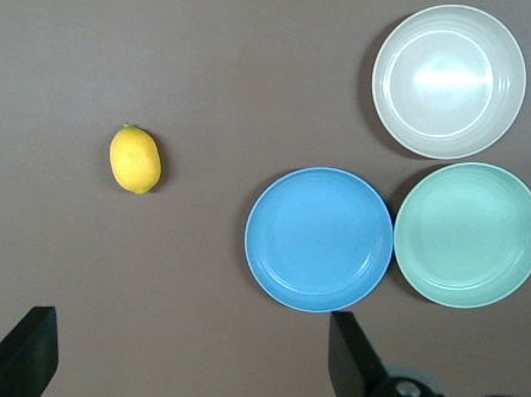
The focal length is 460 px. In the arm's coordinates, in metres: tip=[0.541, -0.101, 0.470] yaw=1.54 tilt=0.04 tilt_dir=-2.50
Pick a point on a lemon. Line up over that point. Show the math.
Lemon: at (136, 162)
Going straight down, the gripper lands at: (225, 185)
Offset right in the image: about -0.106 m
Offset up in the image: about 0.038 m
Image right, in the arm's axes = (cos(yaw), sin(yaw)) = (cos(1.54), sin(1.54)) = (0.031, 1.000)
Image up, in the arm's axes = (-sin(yaw), cos(yaw)) = (-1.000, 0.031)
Move = offset right * image right + offset up * image up = -0.106 * (0.031, 1.000) + 0.038 * (-1.000, 0.031) = (-0.041, -0.105) m
Target = tip + move = (0.541, -0.101) + (-0.041, -0.105) = (0.500, -0.206) m
Distance to move = sqrt((-0.041)^2 + (-0.105)^2) = 0.113 m
Lined up already (within 0.02 m)? 0.113 >= 0.02, so no
